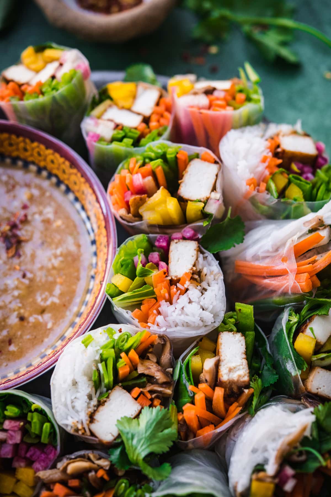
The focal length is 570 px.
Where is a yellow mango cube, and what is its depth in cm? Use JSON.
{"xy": [305, 346], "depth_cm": 25.9}
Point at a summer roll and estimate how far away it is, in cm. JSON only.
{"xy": [223, 379], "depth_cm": 25.0}
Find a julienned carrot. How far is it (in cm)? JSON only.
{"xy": [307, 243], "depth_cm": 27.0}
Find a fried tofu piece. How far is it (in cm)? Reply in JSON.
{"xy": [232, 363], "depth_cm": 25.4}
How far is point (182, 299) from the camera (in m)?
0.26
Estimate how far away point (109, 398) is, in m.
0.25
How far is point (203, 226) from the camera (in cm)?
28.8
